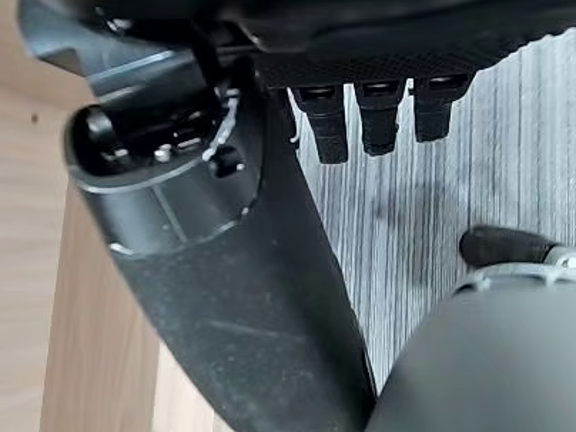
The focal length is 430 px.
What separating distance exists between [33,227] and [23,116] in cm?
15.8

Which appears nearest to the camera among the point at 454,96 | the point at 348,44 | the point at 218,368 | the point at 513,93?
the point at 348,44

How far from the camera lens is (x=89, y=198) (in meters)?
0.064

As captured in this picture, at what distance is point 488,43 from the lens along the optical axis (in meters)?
0.064

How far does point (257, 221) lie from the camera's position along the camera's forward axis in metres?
0.066

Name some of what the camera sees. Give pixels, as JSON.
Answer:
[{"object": "grey carpet", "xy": [555, 136]}]

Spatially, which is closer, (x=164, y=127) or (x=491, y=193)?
(x=164, y=127)

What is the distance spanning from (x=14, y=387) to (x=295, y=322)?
2.418ft

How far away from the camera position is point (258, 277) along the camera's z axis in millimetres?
70

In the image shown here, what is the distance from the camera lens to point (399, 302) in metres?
0.581

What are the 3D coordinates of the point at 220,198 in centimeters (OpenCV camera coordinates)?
(-0.9, -0.3, 6.2)

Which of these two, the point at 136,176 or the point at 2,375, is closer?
the point at 136,176

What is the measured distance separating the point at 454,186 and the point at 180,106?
1.808 ft

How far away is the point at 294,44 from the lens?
60mm

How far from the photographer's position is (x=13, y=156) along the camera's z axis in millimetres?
621

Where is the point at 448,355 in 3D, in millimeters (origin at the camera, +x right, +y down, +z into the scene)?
(43, 38, 115)

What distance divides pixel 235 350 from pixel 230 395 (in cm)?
1.3

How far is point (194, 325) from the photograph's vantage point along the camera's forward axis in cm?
7.5
